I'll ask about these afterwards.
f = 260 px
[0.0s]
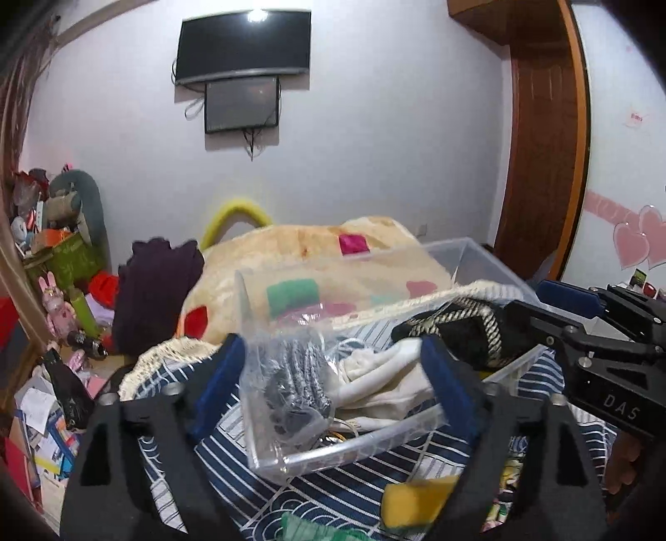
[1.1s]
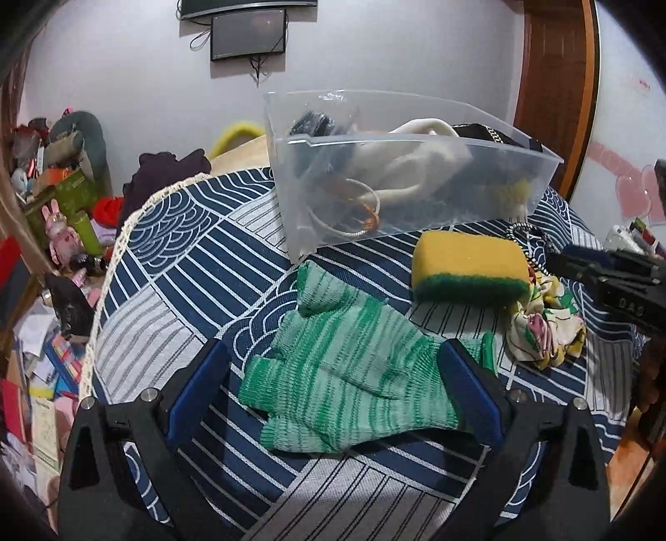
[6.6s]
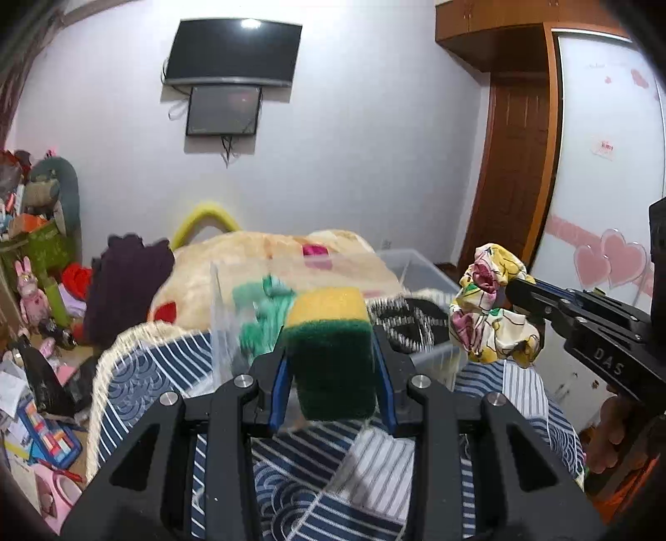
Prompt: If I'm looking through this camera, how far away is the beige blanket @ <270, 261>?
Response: About 26.4 cm.

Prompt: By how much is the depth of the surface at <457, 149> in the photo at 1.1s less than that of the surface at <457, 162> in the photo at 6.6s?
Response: 175.5 cm.

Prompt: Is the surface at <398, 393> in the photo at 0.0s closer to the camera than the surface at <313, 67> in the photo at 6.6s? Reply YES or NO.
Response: YES.

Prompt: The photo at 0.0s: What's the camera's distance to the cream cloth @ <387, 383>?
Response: About 14.7 cm.

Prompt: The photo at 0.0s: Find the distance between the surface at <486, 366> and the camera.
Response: About 15.4 cm.

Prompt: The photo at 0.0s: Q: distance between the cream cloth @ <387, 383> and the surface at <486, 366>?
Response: About 7.9 cm.

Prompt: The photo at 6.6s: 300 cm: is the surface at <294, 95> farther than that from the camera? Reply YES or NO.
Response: NO.

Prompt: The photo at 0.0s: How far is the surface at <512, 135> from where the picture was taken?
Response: About 157.8 cm.

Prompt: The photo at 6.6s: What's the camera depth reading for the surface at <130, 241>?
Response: About 63.6 cm.

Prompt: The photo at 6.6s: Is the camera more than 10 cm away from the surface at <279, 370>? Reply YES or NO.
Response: NO.

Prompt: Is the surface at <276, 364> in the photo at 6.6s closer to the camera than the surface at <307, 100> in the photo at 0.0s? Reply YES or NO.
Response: YES.

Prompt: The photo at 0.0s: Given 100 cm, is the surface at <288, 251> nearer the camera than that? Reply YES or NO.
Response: YES.

